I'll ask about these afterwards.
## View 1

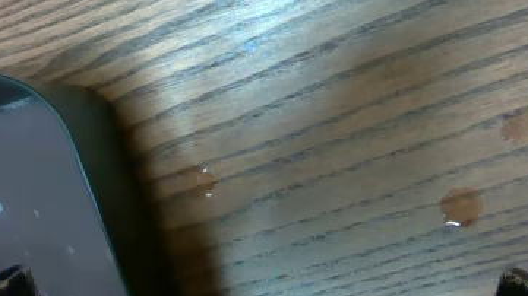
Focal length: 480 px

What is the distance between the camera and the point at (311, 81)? 15.4 centimeters.
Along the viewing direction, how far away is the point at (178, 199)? 17.0 centimeters.
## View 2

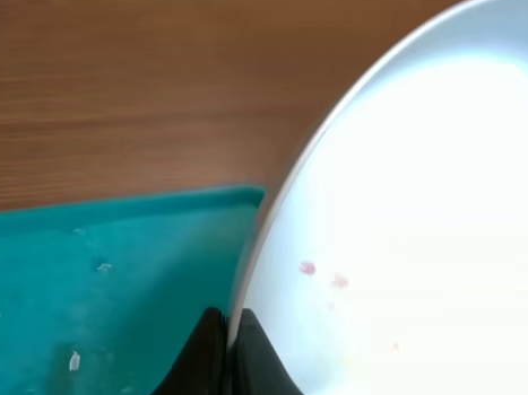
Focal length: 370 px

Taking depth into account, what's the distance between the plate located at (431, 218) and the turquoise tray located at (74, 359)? 25.9 centimeters.
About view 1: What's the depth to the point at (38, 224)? 17.5 centimeters.
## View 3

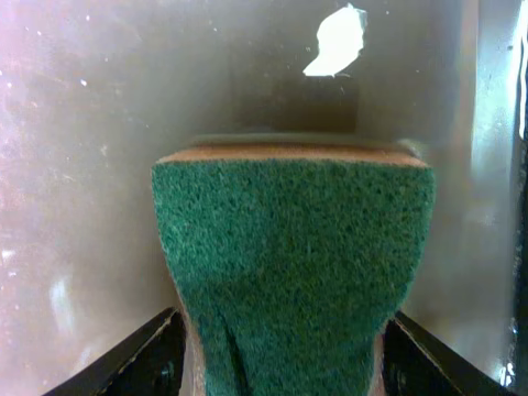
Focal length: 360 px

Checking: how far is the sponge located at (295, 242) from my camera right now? 6.9 centimeters.
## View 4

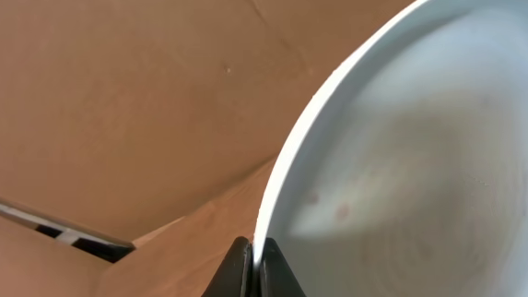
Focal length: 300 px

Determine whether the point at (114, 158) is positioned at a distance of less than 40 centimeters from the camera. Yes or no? No.
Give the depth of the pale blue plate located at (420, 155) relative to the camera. 12.4 centimeters.
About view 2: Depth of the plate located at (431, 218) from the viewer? 13.0 centimeters.
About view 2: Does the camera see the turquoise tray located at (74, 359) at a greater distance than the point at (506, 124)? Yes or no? Yes.
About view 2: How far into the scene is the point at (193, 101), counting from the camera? 33.7 centimeters.
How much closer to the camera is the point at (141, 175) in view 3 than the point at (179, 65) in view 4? 39.4 centimeters.
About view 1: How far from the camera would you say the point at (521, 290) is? 8.7 centimeters.
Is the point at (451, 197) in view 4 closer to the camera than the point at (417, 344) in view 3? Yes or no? No.
